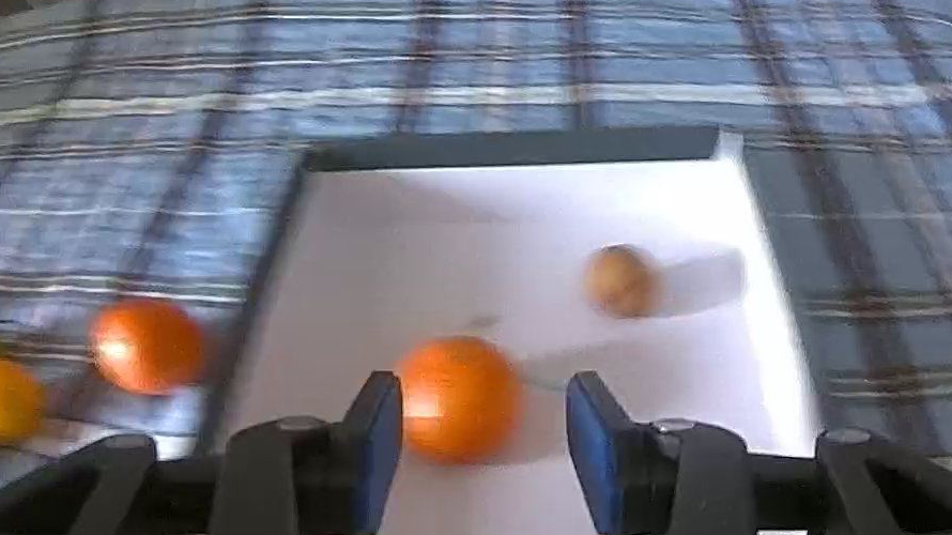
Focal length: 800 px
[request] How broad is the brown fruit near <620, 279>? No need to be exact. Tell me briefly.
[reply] 3 cm or so.
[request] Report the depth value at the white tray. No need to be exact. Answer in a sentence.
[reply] It's about 31 cm away.
